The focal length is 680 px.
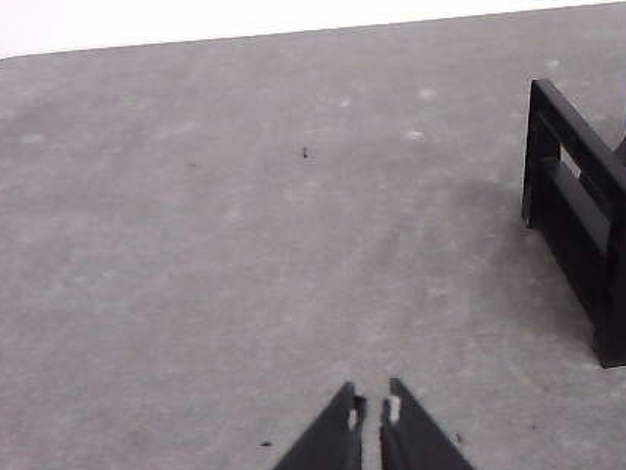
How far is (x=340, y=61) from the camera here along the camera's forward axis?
628mm

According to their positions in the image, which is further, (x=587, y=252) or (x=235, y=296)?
(x=235, y=296)

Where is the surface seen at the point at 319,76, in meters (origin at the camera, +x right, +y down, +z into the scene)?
(0.006, -0.139, 0.601)

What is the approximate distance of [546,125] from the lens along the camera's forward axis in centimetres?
32.0

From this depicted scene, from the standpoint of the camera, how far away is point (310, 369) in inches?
11.53

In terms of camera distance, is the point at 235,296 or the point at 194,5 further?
the point at 194,5

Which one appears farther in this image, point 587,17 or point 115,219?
point 587,17

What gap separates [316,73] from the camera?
0.606 m

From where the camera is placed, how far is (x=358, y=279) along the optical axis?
1.121 feet

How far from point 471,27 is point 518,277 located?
0.412 metres

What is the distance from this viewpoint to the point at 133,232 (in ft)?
1.337

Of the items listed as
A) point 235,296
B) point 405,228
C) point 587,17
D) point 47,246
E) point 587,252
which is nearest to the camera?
point 587,252

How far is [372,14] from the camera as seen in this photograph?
686mm

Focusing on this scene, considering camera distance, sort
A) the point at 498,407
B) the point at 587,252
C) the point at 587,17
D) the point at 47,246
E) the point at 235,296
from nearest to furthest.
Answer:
the point at 498,407, the point at 587,252, the point at 235,296, the point at 47,246, the point at 587,17

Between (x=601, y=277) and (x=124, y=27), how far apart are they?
0.577 metres

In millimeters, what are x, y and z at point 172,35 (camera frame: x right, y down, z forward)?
(-140, -201, 706)

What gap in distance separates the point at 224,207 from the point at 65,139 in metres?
0.188

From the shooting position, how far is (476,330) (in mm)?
300

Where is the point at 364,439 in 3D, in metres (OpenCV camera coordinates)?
(0.008, 0.032, 0.106)

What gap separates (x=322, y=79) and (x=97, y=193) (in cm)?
22.8

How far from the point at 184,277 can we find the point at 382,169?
0.149 meters

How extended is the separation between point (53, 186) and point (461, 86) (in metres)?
0.310

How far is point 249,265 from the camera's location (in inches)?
14.32
